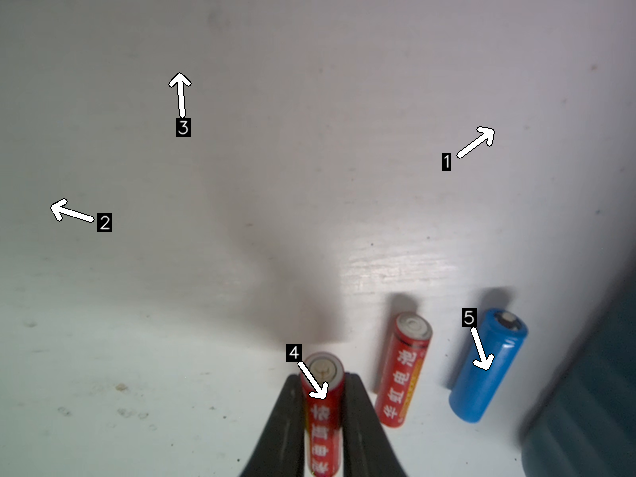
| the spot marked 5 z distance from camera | 9.9 cm |
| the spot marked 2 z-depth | 7.4 cm |
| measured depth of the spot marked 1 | 7.0 cm |
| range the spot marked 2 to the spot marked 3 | 4.9 cm |
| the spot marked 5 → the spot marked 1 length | 8.0 cm |
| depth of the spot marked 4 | 8.0 cm |
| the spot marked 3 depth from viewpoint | 6.2 cm |
